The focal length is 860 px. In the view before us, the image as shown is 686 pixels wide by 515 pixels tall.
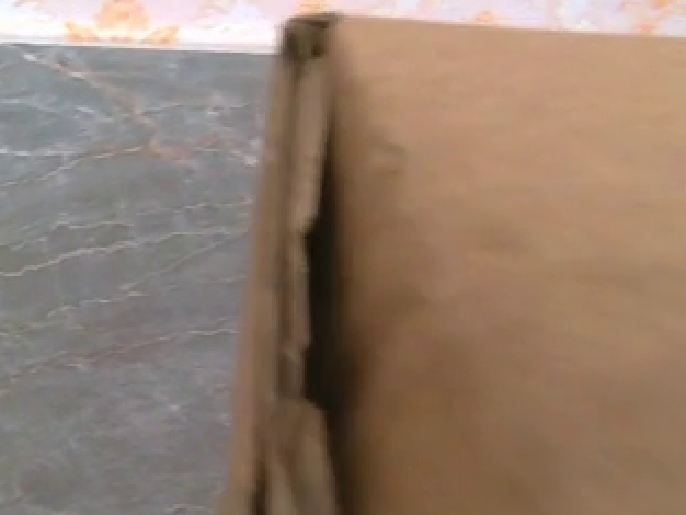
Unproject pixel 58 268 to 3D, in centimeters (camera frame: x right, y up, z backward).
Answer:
(-8.0, -0.3, -23.6)

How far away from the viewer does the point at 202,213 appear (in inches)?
10.26

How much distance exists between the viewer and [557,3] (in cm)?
36.3

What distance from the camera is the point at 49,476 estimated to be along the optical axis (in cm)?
19.5

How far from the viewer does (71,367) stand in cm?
21.6

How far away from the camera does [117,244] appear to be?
0.808ft

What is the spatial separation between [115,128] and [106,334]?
3.17 inches

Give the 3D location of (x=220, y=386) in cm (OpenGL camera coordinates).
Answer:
(-3.2, -3.4, -22.3)

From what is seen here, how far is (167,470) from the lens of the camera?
20.4 centimetres

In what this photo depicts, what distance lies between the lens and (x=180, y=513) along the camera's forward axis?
19.7 cm

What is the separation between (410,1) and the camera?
347 mm

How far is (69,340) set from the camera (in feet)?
0.73

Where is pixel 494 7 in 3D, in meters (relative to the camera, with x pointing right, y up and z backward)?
(0.058, 0.097, -0.357)
